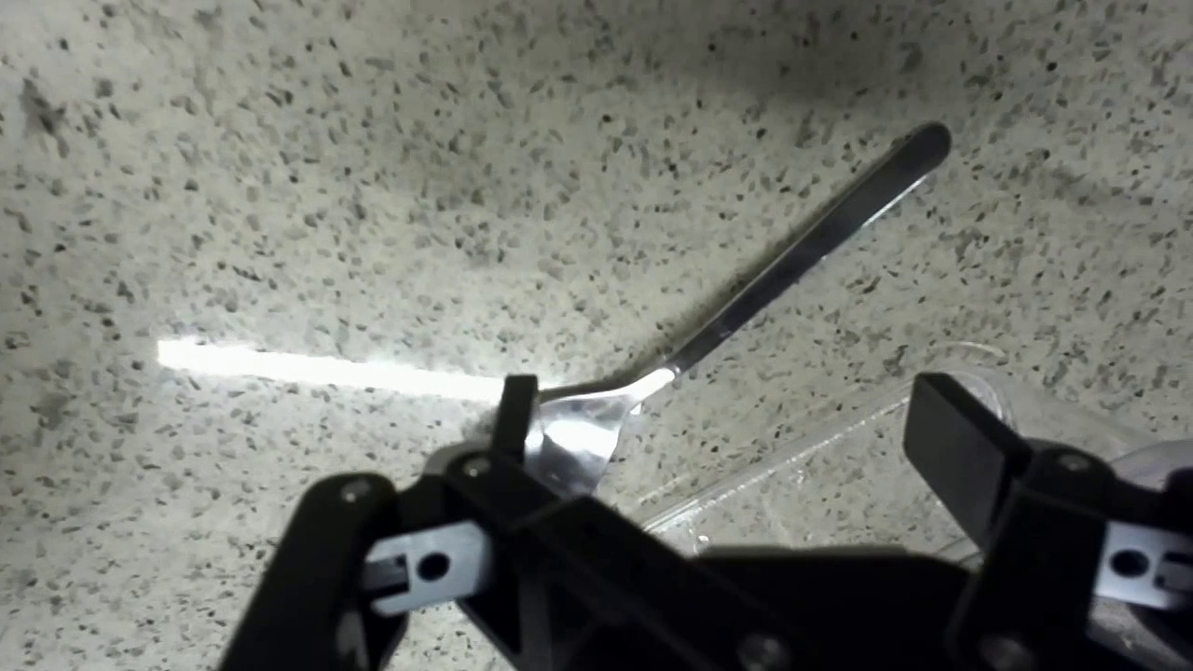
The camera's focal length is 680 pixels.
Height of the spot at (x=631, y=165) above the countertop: 0.00 m
